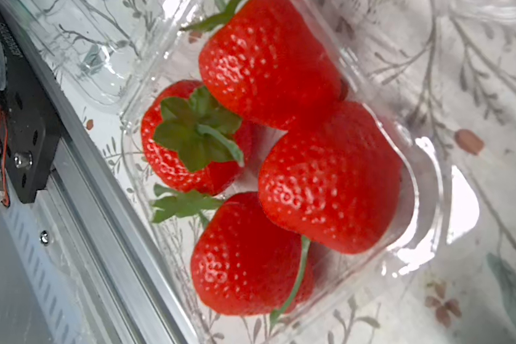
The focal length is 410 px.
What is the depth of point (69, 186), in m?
0.262
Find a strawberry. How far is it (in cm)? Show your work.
Position in the image: (329, 178)
Opposite edges: (295, 129), (372, 245)
Size in the image = √((372 − 295)² + (245 − 129)²) = 139 px
Actual size ≈ 3.6 cm
Distance = focal length × actual size / size in the image = 410 × 3.6 / 139 = 10.6 cm
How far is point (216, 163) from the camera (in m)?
0.137
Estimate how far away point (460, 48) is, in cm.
11.6
